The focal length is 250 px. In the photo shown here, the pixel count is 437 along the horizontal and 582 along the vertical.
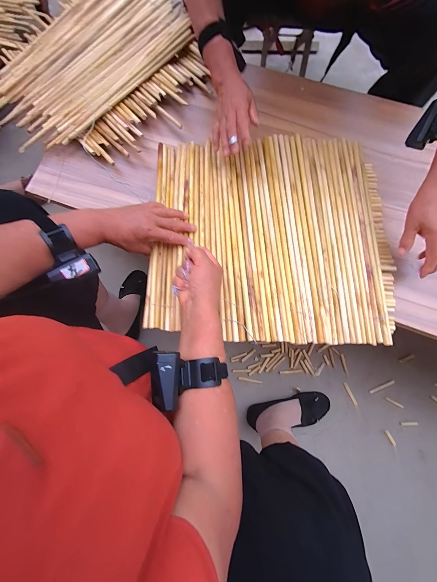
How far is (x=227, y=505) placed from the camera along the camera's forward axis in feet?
0.828

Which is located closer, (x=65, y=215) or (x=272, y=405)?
(x=65, y=215)

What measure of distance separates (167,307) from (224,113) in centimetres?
38.5

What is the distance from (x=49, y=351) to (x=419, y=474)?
0.932m

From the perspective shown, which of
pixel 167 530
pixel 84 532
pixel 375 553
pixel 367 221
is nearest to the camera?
pixel 84 532

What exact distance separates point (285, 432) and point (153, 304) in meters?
0.412

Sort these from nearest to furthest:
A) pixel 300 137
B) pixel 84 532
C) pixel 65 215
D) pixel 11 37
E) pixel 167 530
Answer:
1. pixel 84 532
2. pixel 167 530
3. pixel 65 215
4. pixel 300 137
5. pixel 11 37

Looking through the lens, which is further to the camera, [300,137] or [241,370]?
[241,370]

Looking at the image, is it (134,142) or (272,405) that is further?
(272,405)

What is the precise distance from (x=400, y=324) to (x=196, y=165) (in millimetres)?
534

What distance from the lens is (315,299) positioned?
1.481 ft

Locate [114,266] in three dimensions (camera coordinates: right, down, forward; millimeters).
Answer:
(-338, -79, 812)

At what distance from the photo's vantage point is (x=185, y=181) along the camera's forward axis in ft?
1.750

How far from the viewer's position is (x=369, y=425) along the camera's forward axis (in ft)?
2.337

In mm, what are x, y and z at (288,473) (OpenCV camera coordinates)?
(104, 269, 367)

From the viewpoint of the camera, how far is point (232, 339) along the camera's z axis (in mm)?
424

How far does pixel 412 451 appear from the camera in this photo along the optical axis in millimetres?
682

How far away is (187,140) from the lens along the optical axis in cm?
58.3

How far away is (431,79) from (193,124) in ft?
1.760

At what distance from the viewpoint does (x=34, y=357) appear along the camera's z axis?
0.233 metres

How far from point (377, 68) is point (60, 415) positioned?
1.320 metres

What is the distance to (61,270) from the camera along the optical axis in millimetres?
379

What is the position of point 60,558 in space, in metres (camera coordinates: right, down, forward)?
(-0.086, 0.145, 0.135)
